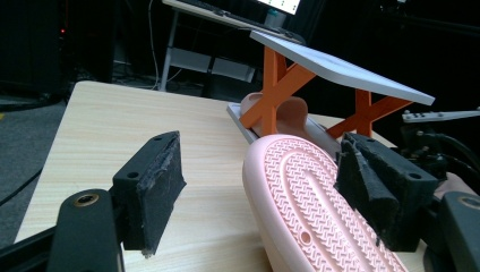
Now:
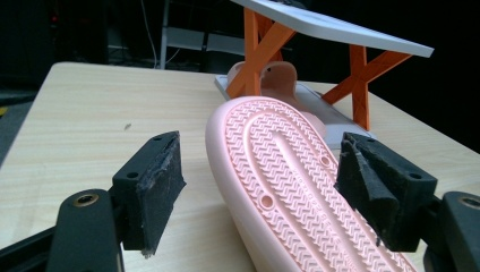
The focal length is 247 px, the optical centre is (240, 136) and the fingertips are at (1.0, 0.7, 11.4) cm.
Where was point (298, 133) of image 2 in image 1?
[325, 172]
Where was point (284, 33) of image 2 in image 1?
[306, 75]
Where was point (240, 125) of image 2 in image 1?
[277, 163]
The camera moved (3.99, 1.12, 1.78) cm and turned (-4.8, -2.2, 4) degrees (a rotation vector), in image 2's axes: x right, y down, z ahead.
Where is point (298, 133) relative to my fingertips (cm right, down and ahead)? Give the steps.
Same point in image 1: (325, 172)
Lens distortion: small
Corrected for the turn = (325, 172) rotated by (4.8, 2.2, -4) degrees = (337, 145)
Parallax in x = 337 - 298 = 39 px
Pixels from centre = 337 - 240 = 97 px
Depth = (focal length · move right - pixels from centre · move ahead) / parallax = (247 · 3.99 - 97 · 1.78) / 39 = (985.53 - 172.66) / 39 = 812.87 / 39 = 20.8 cm
Right of the camera = (x - centre x) · depth / focal length = (298 - 240) · 20.8 / 247 = 4.9 cm
Down from the camera = (y - centre y) · depth / focal length = (133 - 136) · 20.8 / 247 = -0.3 cm
From the fingertips = (right, down, depth) - fingertips = (4.9, -0.3, 20.8) - (1.0, 0.7, 11.4) = (3.9, -1.0, 9.4) cm
Between the fingers? no
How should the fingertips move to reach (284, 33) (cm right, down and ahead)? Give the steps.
Same point in image 1: (306, 75)
Lens distortion: small
Corrected for the turn = (306, 75) rotated by (4.8, 2.2, -4) degrees = (313, 47)
Parallax in x = 313 - 284 = 29 px
Pixels from centre = 313 - 240 = 73 px
Depth = (focal length · move right - pixels from centre · move ahead) / parallax = (247 · 3.99 - 73 · 1.78) / 29 = (985.53 - 129.94) / 29 = 855.59 / 29 = 29.5 cm
Right of the camera ≈ 5.4 cm
Down from the camera ≈ -12.4 cm
From the fingertips = (right, down, depth) - fingertips = (5.4, -12.4, 29.5) - (1.0, 0.7, 11.4) = (4.4, -13.1, 18.1) cm
Between the fingers? no
